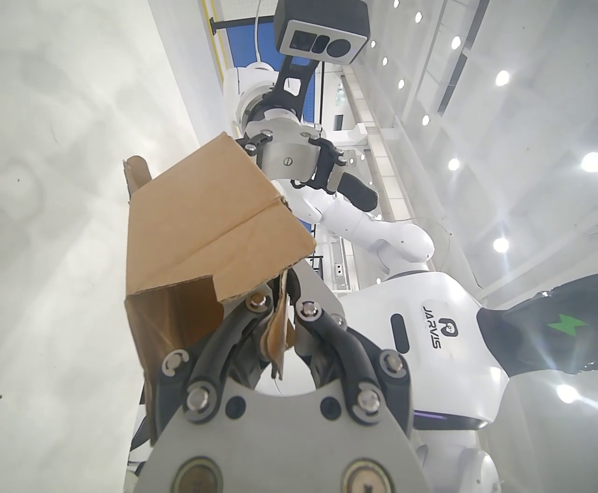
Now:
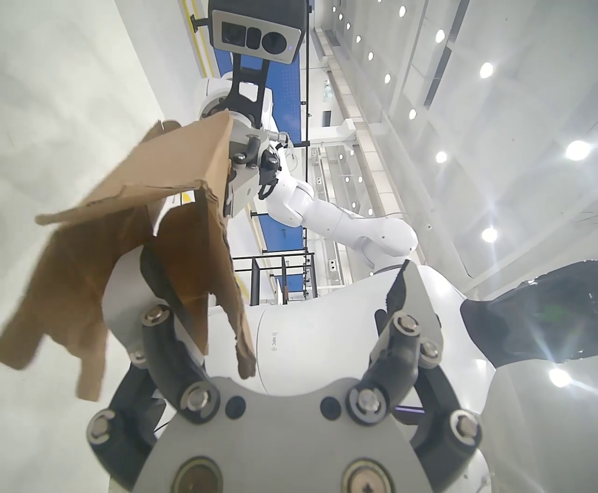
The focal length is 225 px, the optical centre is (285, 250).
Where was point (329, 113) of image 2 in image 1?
[341, 117]
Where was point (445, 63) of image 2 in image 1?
[461, 70]
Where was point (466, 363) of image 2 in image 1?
[481, 371]
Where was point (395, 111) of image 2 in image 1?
[408, 117]
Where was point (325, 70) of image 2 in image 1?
[338, 74]
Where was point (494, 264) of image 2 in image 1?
[505, 274]
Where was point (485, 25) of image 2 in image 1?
[502, 33]
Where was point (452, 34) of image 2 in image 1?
[469, 41]
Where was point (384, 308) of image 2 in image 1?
[400, 313]
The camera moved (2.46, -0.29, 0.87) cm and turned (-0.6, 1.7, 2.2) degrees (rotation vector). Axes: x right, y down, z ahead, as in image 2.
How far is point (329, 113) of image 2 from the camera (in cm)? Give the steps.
In image 1: (341, 117)
Lens distortion: small
Without the rotation = (341, 117) rotated by (0.6, -1.7, -2.2) degrees = (329, 113)
Parallax in x = 329 − 329 = 0 px, too small to triangulate
Depth by eye ≈ 624.6 cm
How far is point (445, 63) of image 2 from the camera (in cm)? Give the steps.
In image 1: (461, 70)
Lens distortion: too large to triangulate
Depth by eye ≈ 378.3 cm
